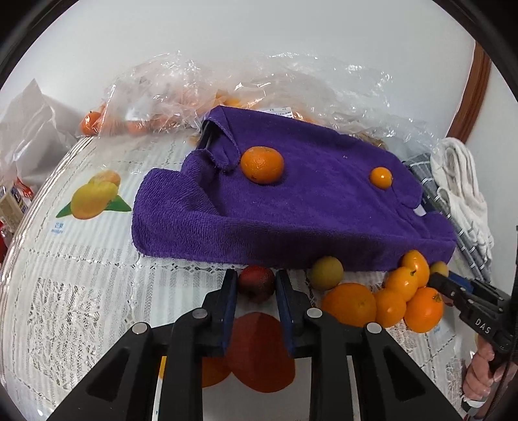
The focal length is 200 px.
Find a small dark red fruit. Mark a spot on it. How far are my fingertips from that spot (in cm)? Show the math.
Where the fingertips would meet: at (255, 276), depth ≈ 13.1 cm
Small dark red fruit: at (256, 285), depth ≈ 11.3 cm
Forward = object depth - fingertip depth = 11.3 - 13.1 = -1.8 cm
Right of the fingertips ≈ 0.1 cm
Down from the fingertips ≈ 0.1 cm
Distance = √(forward² + right² + down²) = √((-1.8)² + 0.1² + 0.1²) = 1.8 cm
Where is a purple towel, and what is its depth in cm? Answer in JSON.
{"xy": [291, 207], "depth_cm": 17.7}
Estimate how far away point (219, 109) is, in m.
0.23
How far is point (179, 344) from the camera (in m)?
0.06
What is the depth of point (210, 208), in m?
0.13
